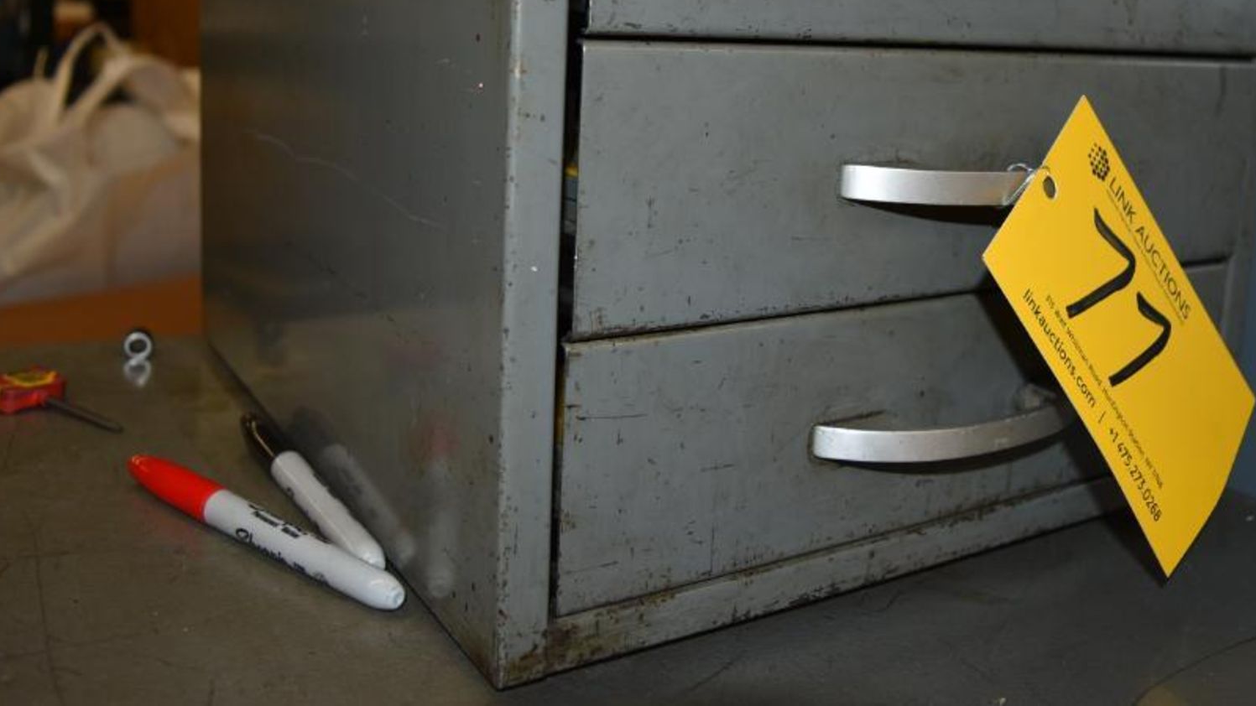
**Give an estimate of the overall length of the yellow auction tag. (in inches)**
6.0 inches

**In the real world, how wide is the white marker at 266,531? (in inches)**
0.5 inches

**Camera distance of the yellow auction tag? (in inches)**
23.7 inches

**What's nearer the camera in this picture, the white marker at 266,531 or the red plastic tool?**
the white marker

